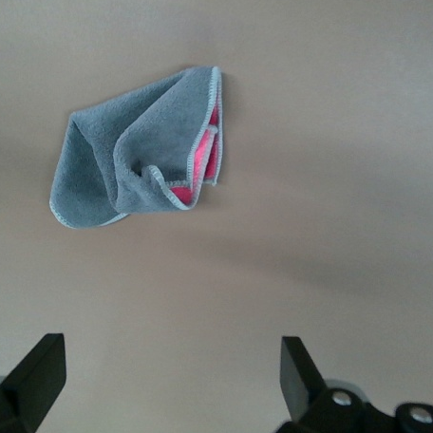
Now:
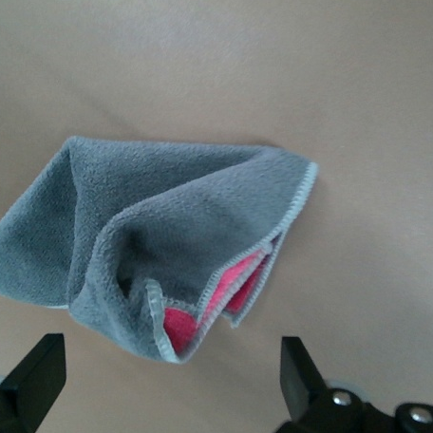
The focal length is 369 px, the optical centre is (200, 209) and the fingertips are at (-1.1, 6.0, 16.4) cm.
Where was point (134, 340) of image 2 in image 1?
[154, 196]
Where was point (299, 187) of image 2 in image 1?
[210, 84]
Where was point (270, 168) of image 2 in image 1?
[190, 80]
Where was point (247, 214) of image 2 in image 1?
[186, 110]
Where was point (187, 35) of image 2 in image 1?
[111, 20]
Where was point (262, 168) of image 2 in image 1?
[185, 82]
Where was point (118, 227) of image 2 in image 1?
[121, 144]
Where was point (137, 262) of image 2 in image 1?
[140, 162]
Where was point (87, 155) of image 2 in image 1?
[86, 119]
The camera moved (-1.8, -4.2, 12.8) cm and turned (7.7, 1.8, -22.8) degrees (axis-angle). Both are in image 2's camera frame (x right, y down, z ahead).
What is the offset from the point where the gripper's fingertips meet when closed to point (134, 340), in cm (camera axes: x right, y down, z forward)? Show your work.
Match in image 1: (154, 196)
Lens distortion: small
Without the rotation = (154, 196) rotated by (-7.7, -1.8, 22.8) degrees = (141, 225)
Parallax in y = 225 - 340 = -115 px
Pixels from centre = 225 - 209 = 16 px
Depth = (focal length * move down - pixels from centre * move ahead) / parallax = (369 * (-4.2) - 16 * 12.8) / (-115) = (-1549.8 - 204.8) / (-115) = -1754.6 / (-115) = 15.3 cm
Right of the camera = (x - centre x) * depth / focal length = (134 - 200) * 15.3 / 369 = -2.7 cm
Down from the camera = (y - centre y) * depth / focal length = (340 - 209) * 15.3 / 369 = 5.4 cm
Offset = (right, down, depth) - fingertips = (-2.7, 5.4, 15.3) - (-1.1, 6.0, 16.4) = (-1.6, -0.6, -1.1) cm
Would closing now pinch that exact spot? yes
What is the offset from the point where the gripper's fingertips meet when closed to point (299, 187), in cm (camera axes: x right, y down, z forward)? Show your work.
Match in image 1: (210, 84)
Lens distortion: small
Without the rotation = (210, 84) rotated by (-7.7, -1.8, 22.8) degrees = (235, 147)
Parallax in x = 235 - 299 = -64 px
Pixels from centre = 235 - 200 = 35 px
Depth = (focal length * move right - pixels from centre * move ahead) / parallax = (369 * (-1.8) - 35 * 12.8) / (-64) = (-664.2 - 448) / (-64) = -1112.2 / (-64) = 17.4 cm
Right of the camera = (x - centre x) * depth / focal length = (299 - 200) * 17.4 / 369 = 4.7 cm
Down from the camera = (y - centre y) * depth / focal length = (187 - 209) * 17.4 / 369 = -1.0 cm
Offset = (right, down, depth) - fingertips = (4.7, -1.0, 17.4) - (-1.1, 6.0, 16.4) = (5.8, -7.0, 1.0) cm
Would closing now pinch that exact spot? no
